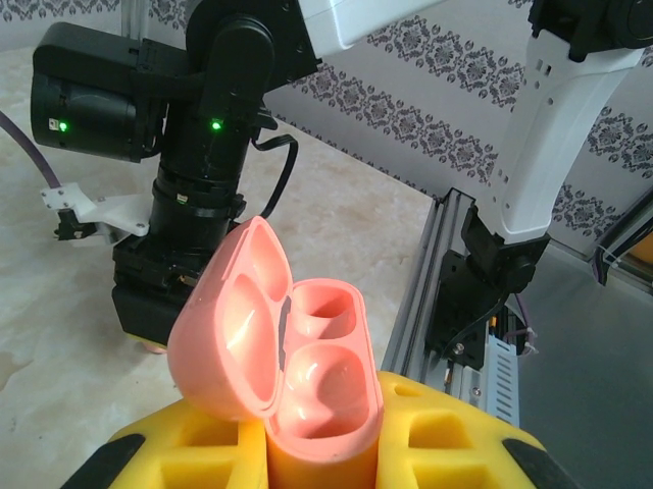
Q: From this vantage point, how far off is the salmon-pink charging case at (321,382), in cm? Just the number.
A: 8
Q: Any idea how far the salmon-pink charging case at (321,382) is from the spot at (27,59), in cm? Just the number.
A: 77
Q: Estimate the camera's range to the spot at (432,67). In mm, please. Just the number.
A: 679
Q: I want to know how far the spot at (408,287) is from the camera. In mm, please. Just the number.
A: 529
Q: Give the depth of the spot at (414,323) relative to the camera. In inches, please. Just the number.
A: 19
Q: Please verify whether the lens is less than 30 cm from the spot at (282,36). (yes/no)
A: yes
